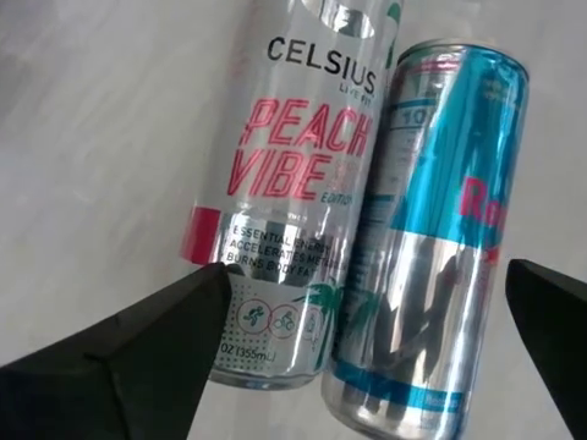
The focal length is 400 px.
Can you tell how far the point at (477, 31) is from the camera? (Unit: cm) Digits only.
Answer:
18.6
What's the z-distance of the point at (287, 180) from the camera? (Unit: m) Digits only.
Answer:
0.113
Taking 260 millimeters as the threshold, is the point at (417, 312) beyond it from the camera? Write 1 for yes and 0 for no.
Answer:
0
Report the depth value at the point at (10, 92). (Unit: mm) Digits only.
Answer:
165
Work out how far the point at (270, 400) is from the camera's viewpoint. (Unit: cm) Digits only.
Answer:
16.6
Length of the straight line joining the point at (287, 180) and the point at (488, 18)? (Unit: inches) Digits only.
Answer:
5.9
